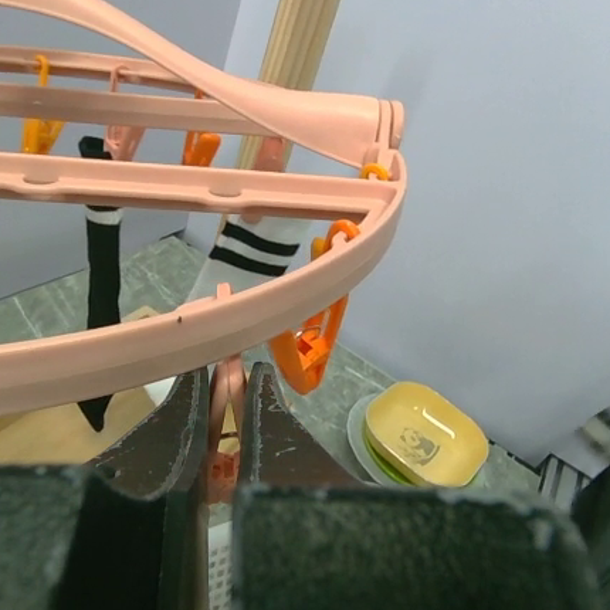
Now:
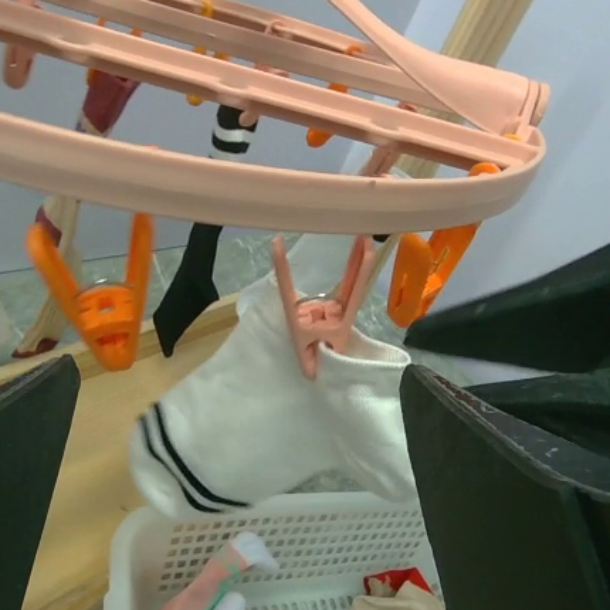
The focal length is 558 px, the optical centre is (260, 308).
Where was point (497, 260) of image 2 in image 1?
hidden
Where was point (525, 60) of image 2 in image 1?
[351, 47]
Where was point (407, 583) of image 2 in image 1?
hidden
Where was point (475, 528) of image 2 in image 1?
on the gripper
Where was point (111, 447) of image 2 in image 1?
hidden
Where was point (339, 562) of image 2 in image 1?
hidden
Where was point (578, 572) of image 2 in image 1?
on the gripper
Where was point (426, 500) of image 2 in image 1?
on the gripper
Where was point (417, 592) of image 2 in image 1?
hidden
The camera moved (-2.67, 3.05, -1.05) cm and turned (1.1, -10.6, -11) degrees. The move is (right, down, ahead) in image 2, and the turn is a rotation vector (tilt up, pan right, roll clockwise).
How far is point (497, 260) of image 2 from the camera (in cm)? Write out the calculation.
Match in image 1: hidden, so can't triangulate
Depth ≈ 81.5 cm
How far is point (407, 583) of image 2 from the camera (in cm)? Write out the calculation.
Match in image 1: hidden, so can't triangulate
Depth ≈ 50.7 cm
